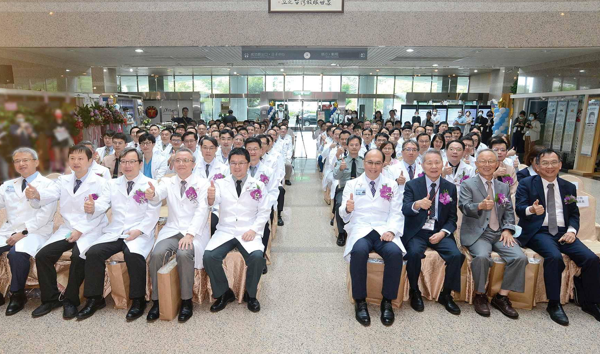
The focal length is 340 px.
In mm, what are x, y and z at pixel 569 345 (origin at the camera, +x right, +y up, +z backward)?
(2138, -1336, -2794)

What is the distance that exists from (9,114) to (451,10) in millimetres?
8327

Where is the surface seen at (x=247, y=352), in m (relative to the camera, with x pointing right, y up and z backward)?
(-0.41, -1.36, -2.63)

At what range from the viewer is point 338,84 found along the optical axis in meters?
17.3

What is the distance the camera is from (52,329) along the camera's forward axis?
2.80 metres

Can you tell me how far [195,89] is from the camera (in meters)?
17.0

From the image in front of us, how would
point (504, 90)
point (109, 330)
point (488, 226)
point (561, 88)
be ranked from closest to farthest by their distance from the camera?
point (109, 330) < point (488, 226) < point (561, 88) < point (504, 90)

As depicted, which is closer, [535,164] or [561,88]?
[535,164]

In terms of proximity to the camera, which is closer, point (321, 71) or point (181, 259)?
point (181, 259)

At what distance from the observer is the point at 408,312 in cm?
320

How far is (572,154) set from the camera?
10201 millimetres

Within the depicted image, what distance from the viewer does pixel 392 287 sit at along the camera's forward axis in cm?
306

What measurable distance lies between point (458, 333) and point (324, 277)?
141cm

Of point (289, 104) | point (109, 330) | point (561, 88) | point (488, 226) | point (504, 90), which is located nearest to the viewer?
point (109, 330)

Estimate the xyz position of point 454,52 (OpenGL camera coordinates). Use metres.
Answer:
(3.99, 3.24, -8.80)

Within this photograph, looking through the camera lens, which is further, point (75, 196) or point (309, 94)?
point (309, 94)

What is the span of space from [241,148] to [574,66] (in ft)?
35.3

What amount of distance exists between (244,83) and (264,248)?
15032mm

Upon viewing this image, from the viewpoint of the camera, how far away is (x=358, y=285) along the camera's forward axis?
3.09 m

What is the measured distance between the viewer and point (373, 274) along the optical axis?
10.4ft

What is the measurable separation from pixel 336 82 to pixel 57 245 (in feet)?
52.0

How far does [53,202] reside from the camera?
3.25 meters

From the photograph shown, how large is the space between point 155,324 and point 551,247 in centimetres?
364
